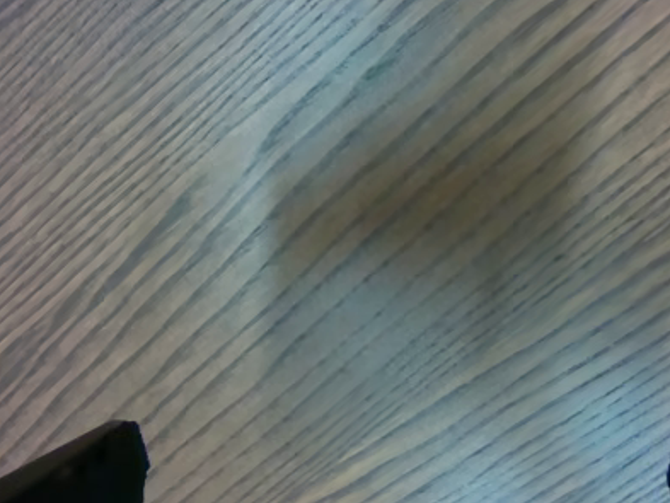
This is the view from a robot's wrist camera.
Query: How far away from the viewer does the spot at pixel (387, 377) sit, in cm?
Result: 21.6 centimeters
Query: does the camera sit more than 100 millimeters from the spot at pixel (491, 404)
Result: Yes
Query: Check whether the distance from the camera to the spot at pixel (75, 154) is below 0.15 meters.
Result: No
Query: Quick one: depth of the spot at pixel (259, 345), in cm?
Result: 21.9 centimeters
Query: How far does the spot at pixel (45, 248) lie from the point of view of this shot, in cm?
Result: 22.0 centimeters
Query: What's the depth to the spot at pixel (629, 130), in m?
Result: 0.183 meters
